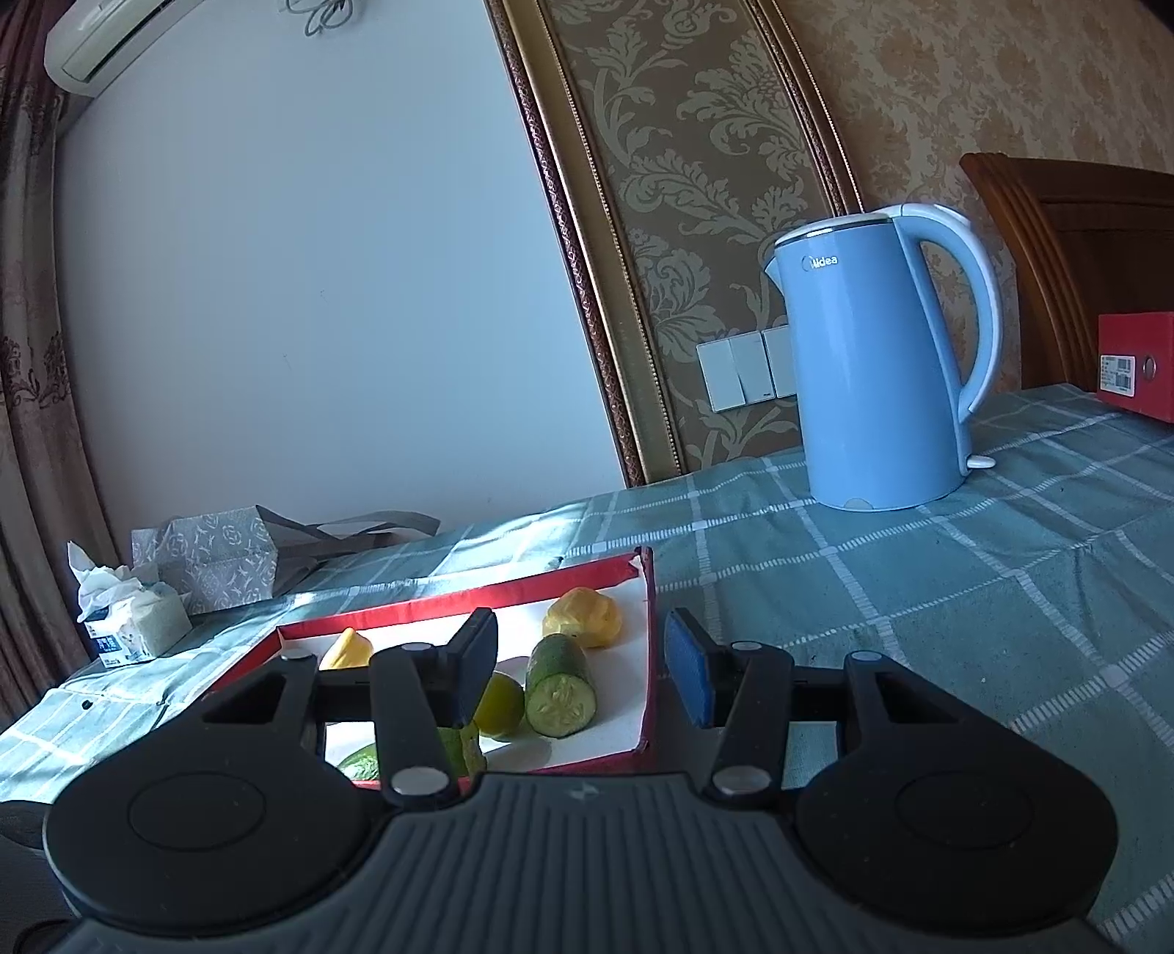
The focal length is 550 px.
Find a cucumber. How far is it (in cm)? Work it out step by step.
Position in the image: (560, 693)
Edges: (524, 687), (592, 684)
Apparent size = √((592 − 524)² + (687 − 684)²) = 68 px
Real size ≈ 3.2 cm
Depth = focal length × real size / apparent size = 550 × 3.2 / 68 = 25.9 cm
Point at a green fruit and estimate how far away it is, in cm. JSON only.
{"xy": [499, 713], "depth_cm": 24.7}
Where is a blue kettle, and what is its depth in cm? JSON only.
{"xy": [886, 405], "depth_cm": 37.1}
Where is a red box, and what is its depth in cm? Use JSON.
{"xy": [625, 671], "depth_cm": 28.4}
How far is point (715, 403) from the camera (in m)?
0.689
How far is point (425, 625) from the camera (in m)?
0.384
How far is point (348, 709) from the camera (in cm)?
8.3
